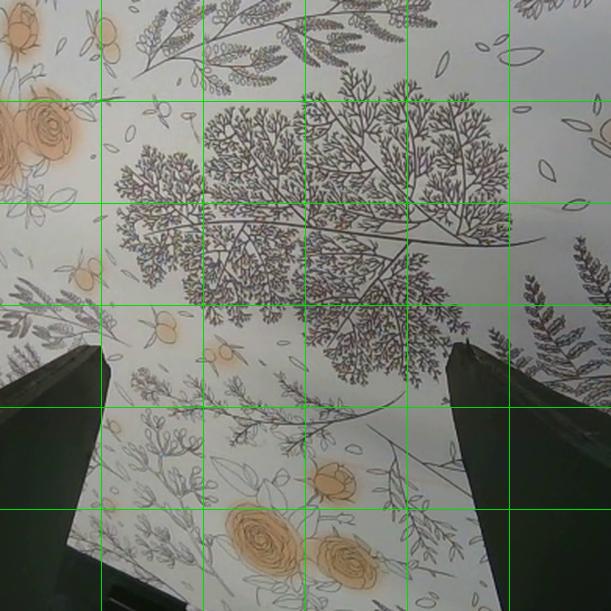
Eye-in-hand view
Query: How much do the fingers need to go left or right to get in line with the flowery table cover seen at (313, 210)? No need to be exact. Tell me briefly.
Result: Maybe 1 cm to the right.
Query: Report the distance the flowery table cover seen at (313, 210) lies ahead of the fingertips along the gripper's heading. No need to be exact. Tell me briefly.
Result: 7 cm from the fingertips.
